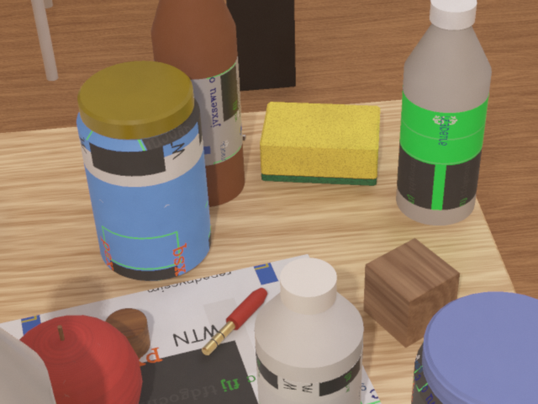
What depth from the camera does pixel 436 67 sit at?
0.671 meters

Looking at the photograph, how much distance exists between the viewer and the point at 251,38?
229.5 cm

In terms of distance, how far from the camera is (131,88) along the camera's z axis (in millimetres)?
650

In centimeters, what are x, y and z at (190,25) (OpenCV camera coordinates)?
(-5.3, -11.9, 67.9)

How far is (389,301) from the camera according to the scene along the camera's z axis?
646mm

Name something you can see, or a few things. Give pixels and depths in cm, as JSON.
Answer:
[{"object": "sponge", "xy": [320, 143], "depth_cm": 76.7}, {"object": "block", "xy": [408, 289], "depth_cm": 63.3}]

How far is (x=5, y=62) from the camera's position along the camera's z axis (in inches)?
99.35

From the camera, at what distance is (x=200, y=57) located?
68.8cm

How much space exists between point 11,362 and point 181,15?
32.7 cm

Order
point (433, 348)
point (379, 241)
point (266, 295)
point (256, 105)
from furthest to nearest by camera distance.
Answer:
point (256, 105) → point (379, 241) → point (266, 295) → point (433, 348)

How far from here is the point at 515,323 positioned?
46.7cm

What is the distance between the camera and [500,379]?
1.450 ft

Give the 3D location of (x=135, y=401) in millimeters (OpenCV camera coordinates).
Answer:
(-77, 116, 581)

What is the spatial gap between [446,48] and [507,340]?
0.265 metres

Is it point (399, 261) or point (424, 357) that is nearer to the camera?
point (424, 357)

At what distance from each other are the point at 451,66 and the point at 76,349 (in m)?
0.307

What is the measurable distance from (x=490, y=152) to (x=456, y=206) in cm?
147.3

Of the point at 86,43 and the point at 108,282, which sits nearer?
the point at 108,282
